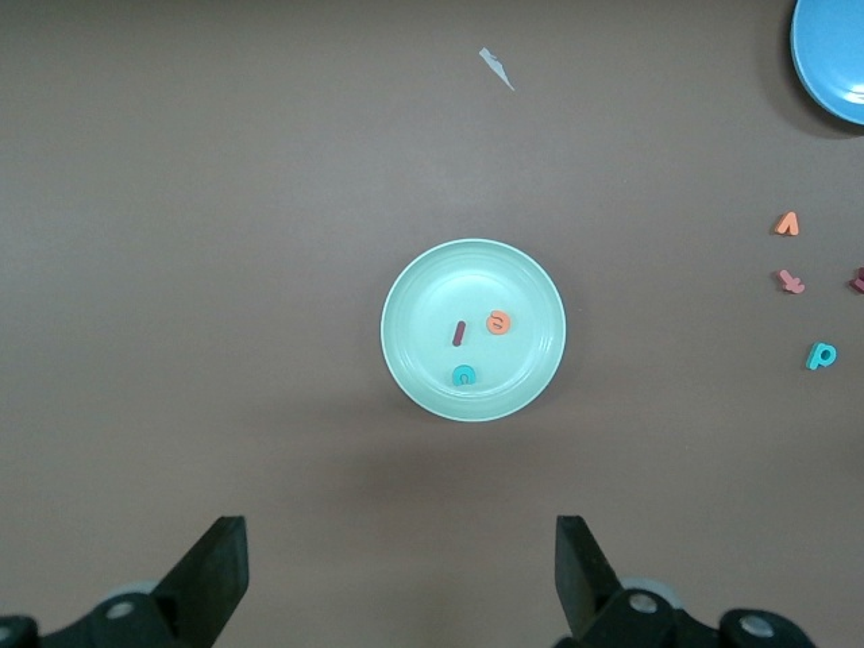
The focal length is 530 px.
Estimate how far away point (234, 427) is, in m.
0.595
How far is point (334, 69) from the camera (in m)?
0.554
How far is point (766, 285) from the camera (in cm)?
58.1
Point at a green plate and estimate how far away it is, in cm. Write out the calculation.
Position in the image: (478, 378)
Opposite edges: (381, 330), (564, 330)
Apparent size = 564 − 381 = 183 px
True size ≈ 19.7 cm
Depth = focal length × true size ÷ apparent size = 530 × 19.7 ÷ 183 = 57.1 cm
